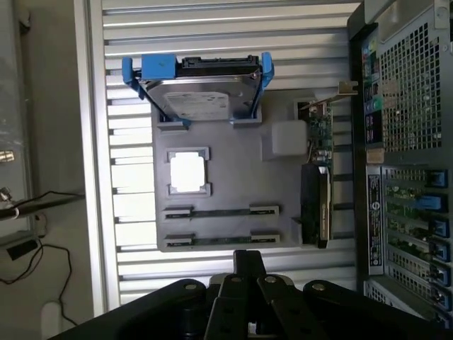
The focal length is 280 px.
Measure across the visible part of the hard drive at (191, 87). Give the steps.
Real span ≈ 11.1 cm
Endpoints: (134, 88), (265, 86)
Span in the image = √((265 - 134)² + (88 - 86)²) = 131 px
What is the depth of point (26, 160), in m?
1.09
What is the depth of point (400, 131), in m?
0.28
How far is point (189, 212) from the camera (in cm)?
34.7
